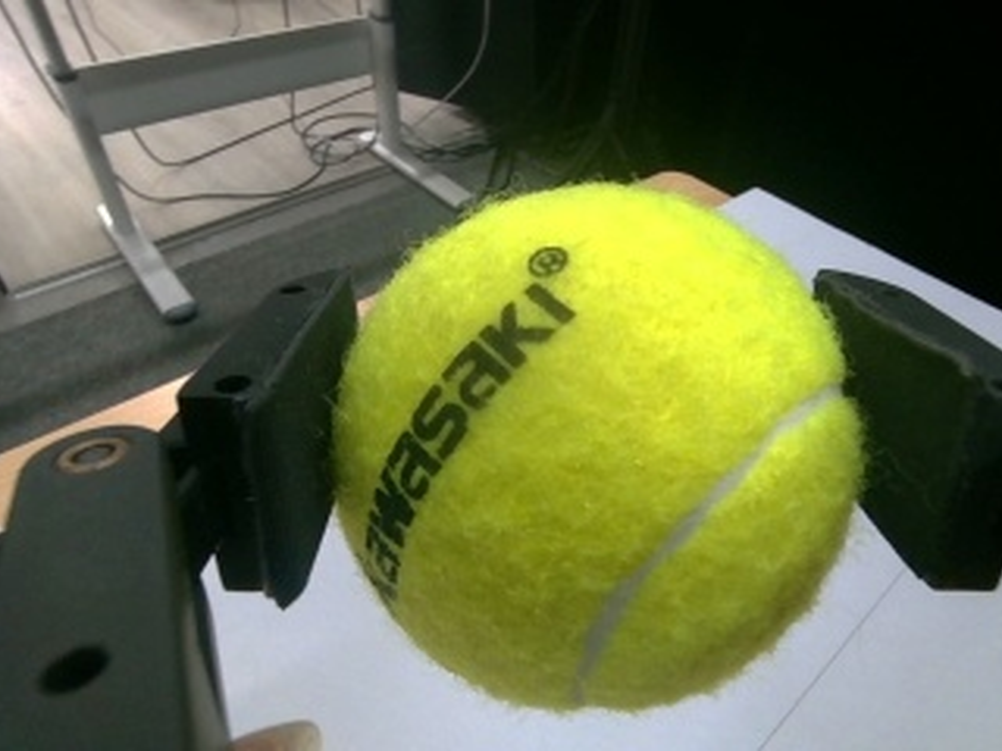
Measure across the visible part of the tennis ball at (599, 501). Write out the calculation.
Real size ≈ 6.5 cm
Endpoints: (599, 183), (599, 705)
Size in the image = 705 − 183 = 522 px
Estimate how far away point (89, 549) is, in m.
0.061
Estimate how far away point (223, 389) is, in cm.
8.0
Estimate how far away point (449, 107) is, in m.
2.362
